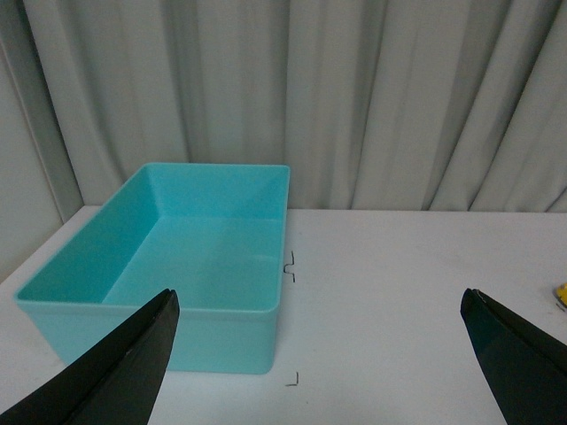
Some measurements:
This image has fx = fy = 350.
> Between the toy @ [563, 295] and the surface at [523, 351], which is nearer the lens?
The surface at [523, 351].
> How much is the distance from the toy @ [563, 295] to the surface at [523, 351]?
Approx. 50.3cm.
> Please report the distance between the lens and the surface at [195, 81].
Approx. 49.6cm.
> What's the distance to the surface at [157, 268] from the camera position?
Approx. 50.2cm.
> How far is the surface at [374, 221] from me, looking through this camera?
Approx. 62.0cm.
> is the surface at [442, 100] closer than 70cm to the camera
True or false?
True.
